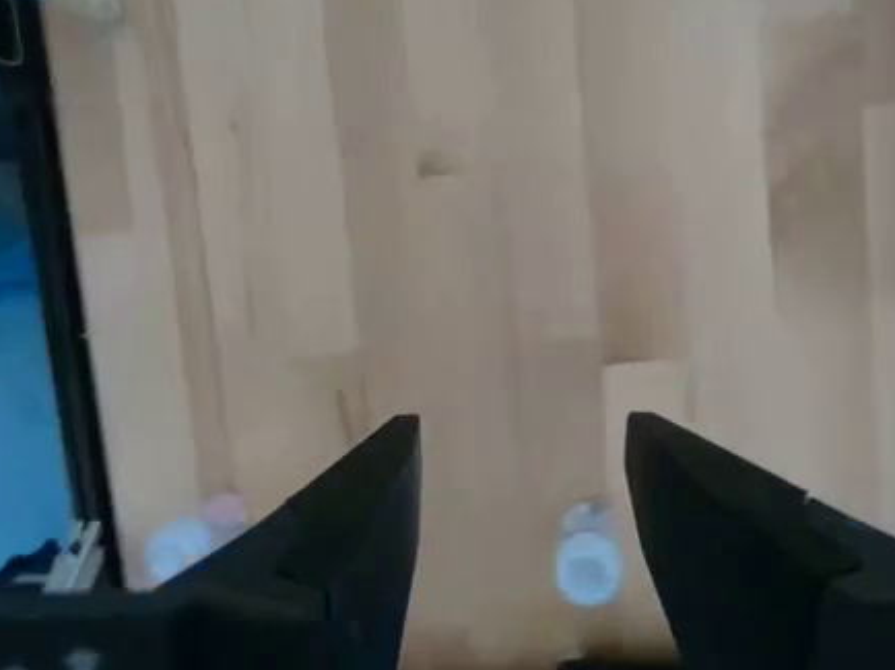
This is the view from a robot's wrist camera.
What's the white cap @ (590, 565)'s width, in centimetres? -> 3.3 cm
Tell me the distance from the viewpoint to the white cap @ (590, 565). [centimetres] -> 33.1 cm
